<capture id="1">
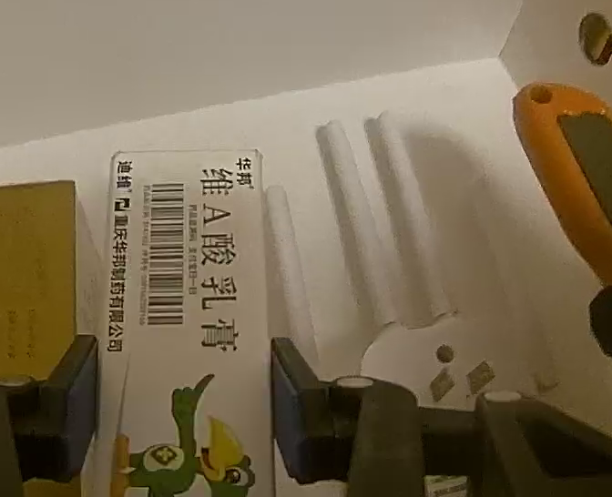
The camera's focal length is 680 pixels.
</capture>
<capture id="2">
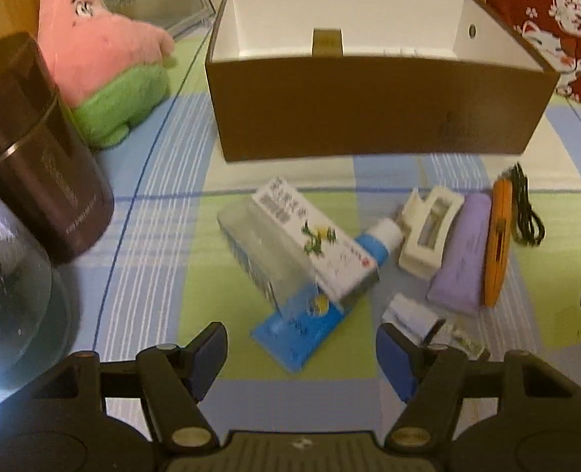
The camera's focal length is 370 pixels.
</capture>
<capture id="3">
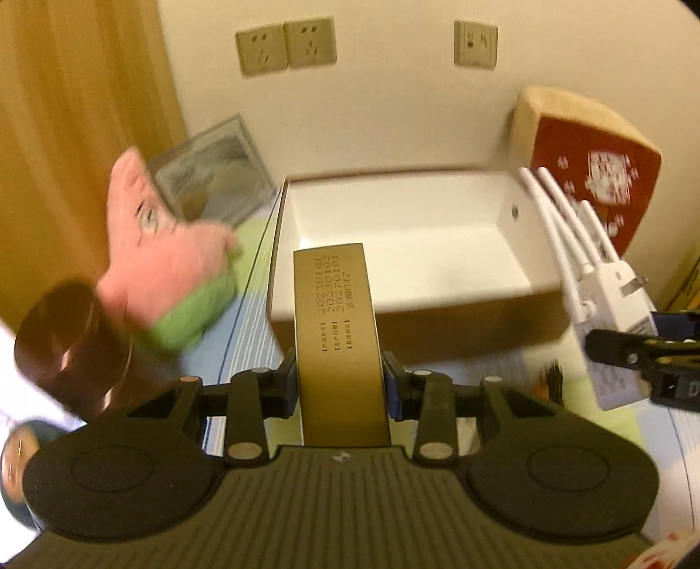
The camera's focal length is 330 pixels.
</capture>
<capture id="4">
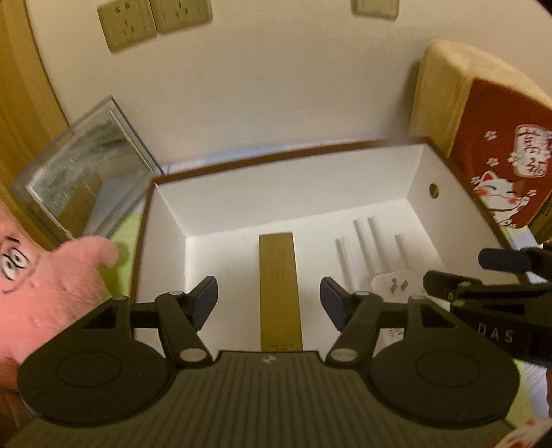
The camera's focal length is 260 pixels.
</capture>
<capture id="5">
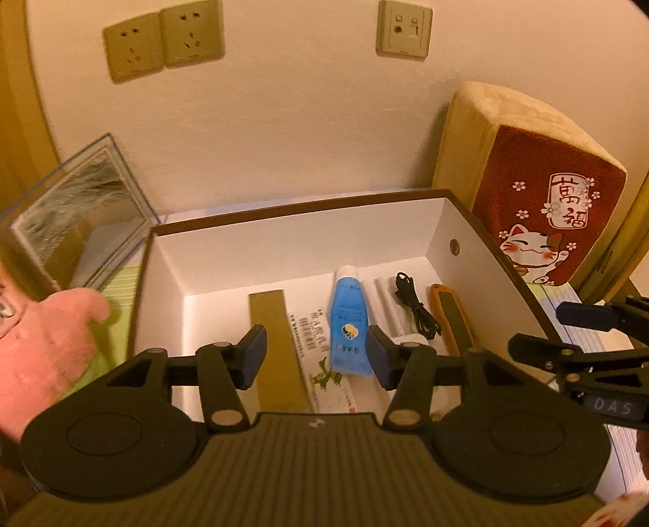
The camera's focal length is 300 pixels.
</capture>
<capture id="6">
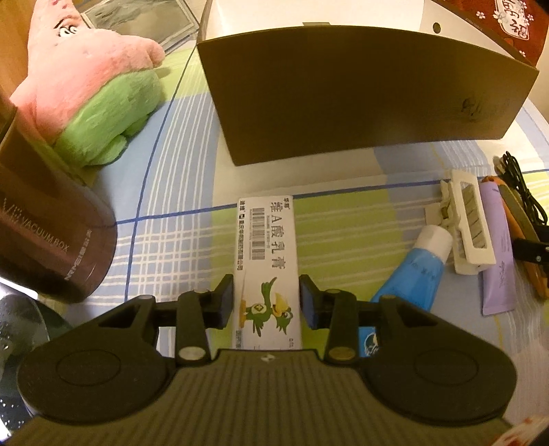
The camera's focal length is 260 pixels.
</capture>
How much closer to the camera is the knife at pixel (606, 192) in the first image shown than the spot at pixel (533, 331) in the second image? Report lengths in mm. 85 mm
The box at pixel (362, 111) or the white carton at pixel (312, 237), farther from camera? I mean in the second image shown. the box
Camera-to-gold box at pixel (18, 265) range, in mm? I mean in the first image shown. 173 mm
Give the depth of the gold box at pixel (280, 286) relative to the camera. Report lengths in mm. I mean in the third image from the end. 229 mm
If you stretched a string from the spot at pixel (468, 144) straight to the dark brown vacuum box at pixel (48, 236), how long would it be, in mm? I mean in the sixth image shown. 390 mm
